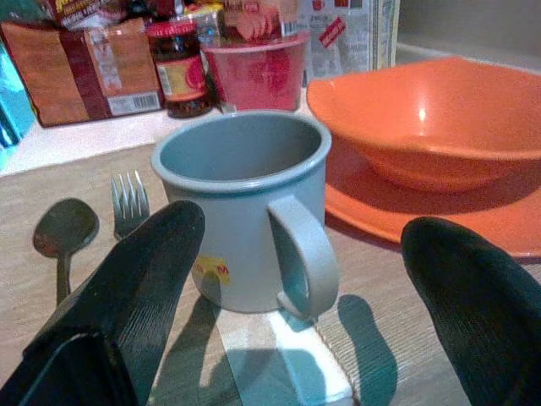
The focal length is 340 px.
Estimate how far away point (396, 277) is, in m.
0.190
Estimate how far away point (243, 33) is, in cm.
38.5
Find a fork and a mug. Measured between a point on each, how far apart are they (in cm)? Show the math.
Fork: at (128, 198), depth ~ 27.4 cm
Mug: at (245, 211), depth ~ 13.5 cm
Difference across the image ~ 10.6 cm
Depth difference = 27.4 - 13.5 = 13.9 cm
Distance = sqrt(difference across the image**2 + depth difference**2) = sqrt(10.6**2 + 13.9**2) = 17.5 cm
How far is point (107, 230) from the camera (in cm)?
24.5
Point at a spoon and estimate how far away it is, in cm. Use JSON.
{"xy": [63, 233], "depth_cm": 24.1}
